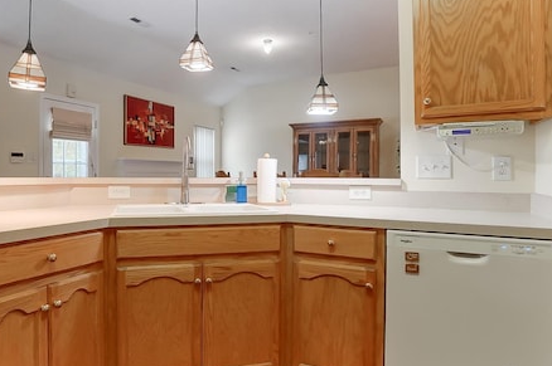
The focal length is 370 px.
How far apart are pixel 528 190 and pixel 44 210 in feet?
7.33

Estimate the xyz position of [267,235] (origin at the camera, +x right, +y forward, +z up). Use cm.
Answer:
(-5, 168, -24)

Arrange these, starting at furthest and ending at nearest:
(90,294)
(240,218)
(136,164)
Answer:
(136,164)
(240,218)
(90,294)

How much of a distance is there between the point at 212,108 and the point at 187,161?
514cm

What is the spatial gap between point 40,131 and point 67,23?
51.4 inches

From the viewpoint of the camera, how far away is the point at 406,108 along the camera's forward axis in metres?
1.95

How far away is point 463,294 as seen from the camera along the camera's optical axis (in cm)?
147

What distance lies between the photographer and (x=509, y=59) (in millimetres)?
1589

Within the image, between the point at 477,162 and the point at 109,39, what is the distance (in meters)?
4.09

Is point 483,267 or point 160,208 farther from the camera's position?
point 160,208

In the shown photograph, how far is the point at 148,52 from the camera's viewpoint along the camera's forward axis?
15.4 ft

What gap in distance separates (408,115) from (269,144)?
4890 mm

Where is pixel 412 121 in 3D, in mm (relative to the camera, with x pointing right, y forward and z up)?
(676, 1957, 315)

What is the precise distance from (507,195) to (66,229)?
1923 mm

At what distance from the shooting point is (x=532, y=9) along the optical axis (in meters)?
1.56

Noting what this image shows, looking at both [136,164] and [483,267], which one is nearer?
[483,267]

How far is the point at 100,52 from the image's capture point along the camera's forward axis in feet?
14.2

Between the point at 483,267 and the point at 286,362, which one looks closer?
the point at 483,267

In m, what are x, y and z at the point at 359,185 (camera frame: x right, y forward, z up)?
(0.45, 2.12, -0.01)

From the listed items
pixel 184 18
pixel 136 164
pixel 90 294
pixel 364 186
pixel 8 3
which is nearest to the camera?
pixel 90 294

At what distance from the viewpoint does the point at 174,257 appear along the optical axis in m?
1.55

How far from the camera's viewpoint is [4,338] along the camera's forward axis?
108 cm

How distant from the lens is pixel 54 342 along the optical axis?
1.24m
